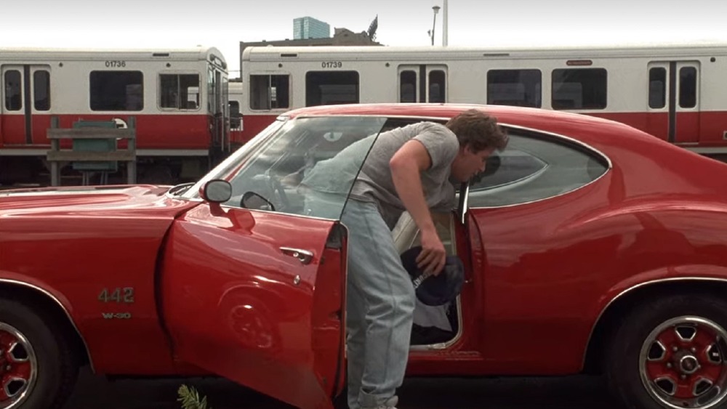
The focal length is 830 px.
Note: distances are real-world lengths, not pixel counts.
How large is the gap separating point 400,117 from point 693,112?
43.4 feet

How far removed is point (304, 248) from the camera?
11.5ft

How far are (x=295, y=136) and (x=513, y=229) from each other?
117 cm

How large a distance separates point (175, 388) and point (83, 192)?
4.11ft

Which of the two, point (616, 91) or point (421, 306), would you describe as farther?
point (616, 91)

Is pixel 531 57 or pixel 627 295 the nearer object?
pixel 627 295

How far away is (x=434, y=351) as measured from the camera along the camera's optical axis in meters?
3.99

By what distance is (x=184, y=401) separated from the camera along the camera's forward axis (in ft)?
11.5

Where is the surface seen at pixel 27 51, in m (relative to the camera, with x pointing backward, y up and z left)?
(-16.39, 3.03, 6.65)

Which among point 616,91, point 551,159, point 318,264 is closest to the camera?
point 318,264

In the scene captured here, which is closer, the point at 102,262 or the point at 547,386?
the point at 102,262

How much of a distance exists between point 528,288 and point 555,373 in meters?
0.48

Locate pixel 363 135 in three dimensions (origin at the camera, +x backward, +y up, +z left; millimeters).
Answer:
(-4055, 339, 2)

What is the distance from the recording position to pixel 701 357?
3.96 m

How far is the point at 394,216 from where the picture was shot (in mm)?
3953

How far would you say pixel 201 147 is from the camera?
16.5 m

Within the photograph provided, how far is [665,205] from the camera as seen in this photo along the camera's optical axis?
398 cm

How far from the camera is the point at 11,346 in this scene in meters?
3.84

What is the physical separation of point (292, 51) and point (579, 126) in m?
12.7

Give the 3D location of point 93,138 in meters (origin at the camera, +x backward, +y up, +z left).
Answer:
(-13.77, 1.10, 4.50)

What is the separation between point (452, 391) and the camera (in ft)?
15.7

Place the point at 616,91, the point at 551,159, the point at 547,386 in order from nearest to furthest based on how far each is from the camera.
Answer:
1. the point at 551,159
2. the point at 547,386
3. the point at 616,91

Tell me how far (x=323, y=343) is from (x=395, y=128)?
3.91 feet
